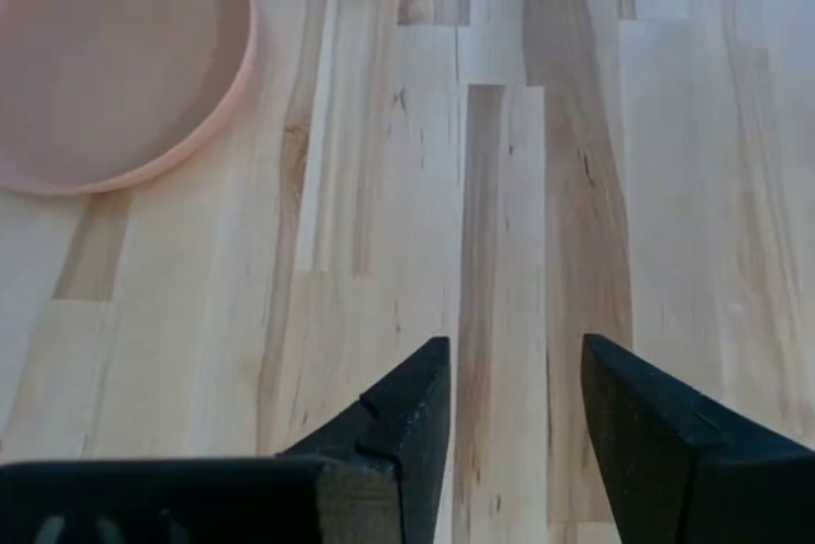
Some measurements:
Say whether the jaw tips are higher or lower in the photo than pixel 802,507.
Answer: In the photo, the jaw tips appear higher than pixel 802,507.
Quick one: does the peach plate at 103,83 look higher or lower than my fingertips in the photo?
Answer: In the photo, the peach plate at 103,83 appears higher than the fingertips.
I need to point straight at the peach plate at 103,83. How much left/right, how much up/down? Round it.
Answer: Shift it 23 centimetres to the left and 6 centimetres up.
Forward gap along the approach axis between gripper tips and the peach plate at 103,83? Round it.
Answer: The peach plate at 103,83 is 21 centimetres ahead.
